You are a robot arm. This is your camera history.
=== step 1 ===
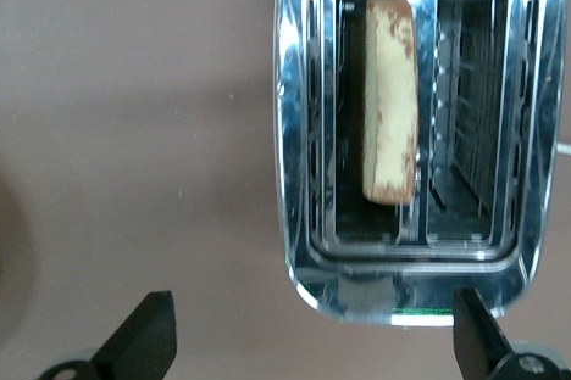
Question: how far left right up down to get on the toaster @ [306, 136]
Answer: left: 0.9 cm and up: 4.3 cm

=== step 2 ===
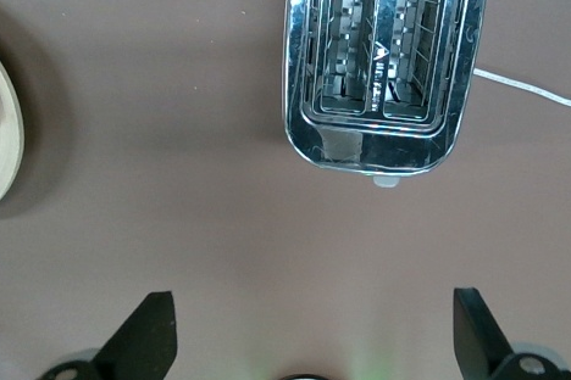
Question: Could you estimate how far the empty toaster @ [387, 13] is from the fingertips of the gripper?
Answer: 26.1 cm

